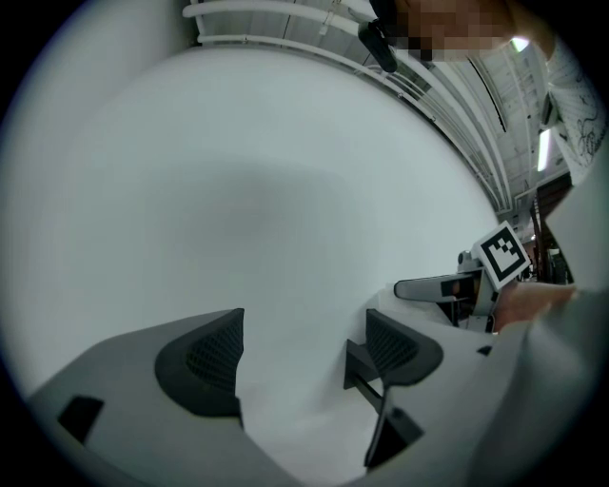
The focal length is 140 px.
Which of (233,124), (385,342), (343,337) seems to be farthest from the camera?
(233,124)

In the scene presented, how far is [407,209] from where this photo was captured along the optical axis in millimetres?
285

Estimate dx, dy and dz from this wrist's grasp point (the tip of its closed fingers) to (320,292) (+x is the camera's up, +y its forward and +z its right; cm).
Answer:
(-1.1, 7.0, 1.1)

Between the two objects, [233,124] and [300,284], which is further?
[233,124]

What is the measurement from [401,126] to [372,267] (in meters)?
0.713

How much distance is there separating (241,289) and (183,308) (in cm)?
7.4

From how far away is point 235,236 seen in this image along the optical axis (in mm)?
166

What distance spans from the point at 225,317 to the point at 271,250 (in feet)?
0.369

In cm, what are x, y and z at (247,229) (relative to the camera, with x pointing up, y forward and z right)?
(1.7, 17.3, -7.3)

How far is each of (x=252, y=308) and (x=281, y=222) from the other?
0.114 metres

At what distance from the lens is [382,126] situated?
38.7cm

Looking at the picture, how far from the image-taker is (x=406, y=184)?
31.8 centimetres

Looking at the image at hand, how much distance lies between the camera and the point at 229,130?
202 millimetres

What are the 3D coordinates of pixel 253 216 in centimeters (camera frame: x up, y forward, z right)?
(3.4, 17.9, -6.8)

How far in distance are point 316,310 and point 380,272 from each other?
0.122 metres

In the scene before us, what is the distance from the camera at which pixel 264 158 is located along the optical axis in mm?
206

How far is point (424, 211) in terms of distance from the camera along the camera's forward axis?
12.40 inches

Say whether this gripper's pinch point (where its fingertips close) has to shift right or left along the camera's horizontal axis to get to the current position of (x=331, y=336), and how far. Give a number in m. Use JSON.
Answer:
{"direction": "right", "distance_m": 0.026}

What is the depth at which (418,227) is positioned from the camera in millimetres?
283

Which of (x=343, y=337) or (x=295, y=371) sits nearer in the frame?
(x=295, y=371)

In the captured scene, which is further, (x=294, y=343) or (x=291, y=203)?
(x=291, y=203)

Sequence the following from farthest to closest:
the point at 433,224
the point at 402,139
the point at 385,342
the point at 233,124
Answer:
the point at 402,139
the point at 433,224
the point at 233,124
the point at 385,342

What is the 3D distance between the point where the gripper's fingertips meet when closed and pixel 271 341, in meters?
0.089

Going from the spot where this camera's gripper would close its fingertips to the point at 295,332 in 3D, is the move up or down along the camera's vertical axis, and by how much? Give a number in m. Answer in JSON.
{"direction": "down", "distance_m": 0.056}

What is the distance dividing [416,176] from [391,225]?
26.6 centimetres

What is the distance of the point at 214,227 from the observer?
16.0 centimetres

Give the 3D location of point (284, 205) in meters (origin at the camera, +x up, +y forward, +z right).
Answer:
(0.052, 0.196, -0.029)
